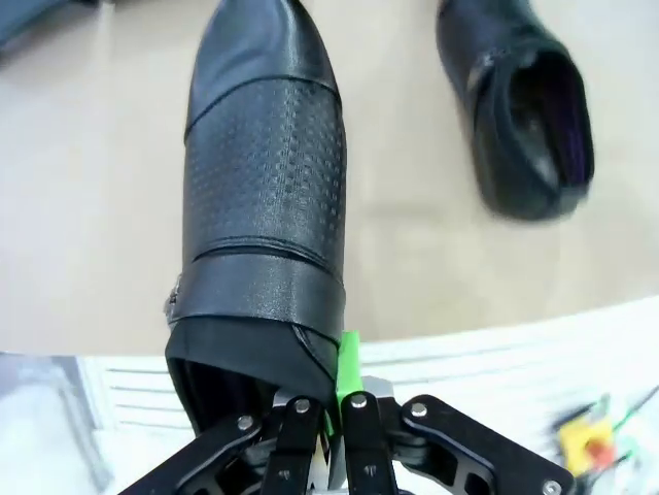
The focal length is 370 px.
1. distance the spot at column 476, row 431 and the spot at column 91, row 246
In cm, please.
37.1 centimetres
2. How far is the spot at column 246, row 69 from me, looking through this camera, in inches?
5.5 inches
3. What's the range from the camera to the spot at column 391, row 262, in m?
0.308 metres
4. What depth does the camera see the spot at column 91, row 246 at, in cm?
32.2 centimetres
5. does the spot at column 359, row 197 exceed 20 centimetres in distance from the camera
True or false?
true
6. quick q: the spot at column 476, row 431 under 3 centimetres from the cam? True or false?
false
